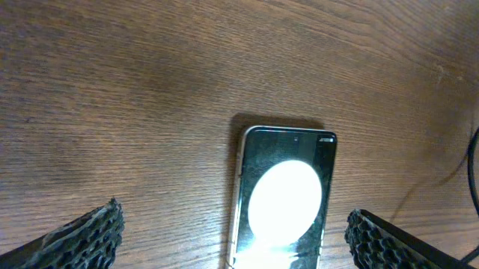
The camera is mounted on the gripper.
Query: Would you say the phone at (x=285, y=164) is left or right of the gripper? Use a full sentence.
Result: From the hand's current position, the phone is to the right.
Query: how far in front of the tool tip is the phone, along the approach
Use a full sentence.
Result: Depth-wise, along the approach, the phone lies in front of the fingers by 5.5 cm.
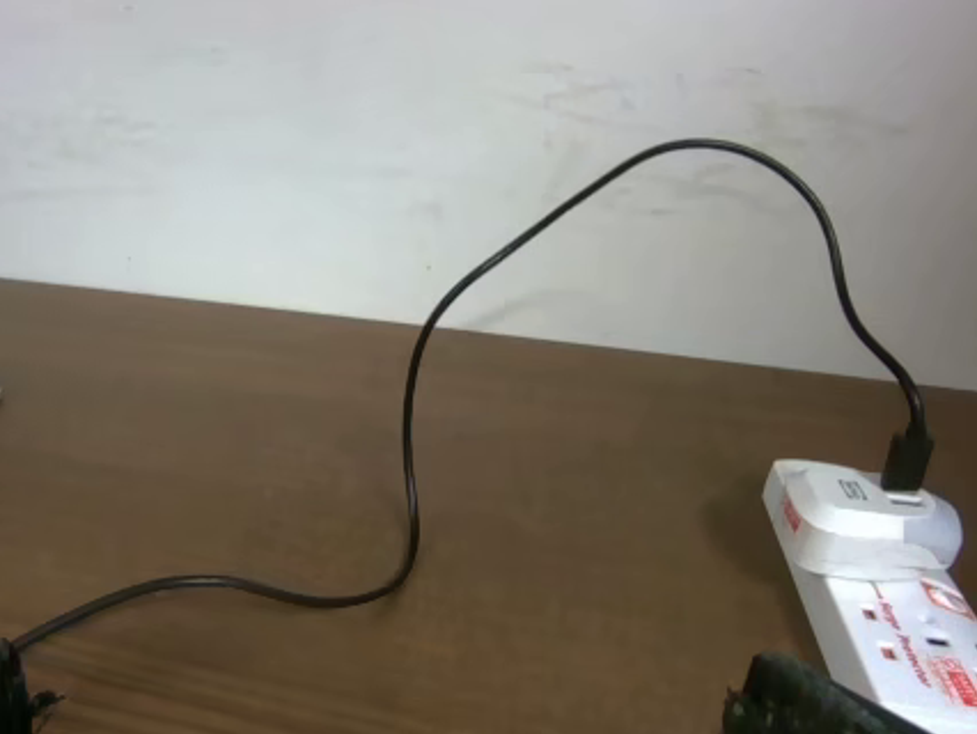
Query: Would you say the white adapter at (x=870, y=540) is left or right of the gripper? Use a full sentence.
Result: From the hand's current position, the white adapter at (x=870, y=540) is to the right.
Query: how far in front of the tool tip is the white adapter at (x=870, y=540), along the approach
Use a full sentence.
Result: Depth-wise, along the approach, the white adapter at (x=870, y=540) lies in front of the fingers by 20.0 cm.
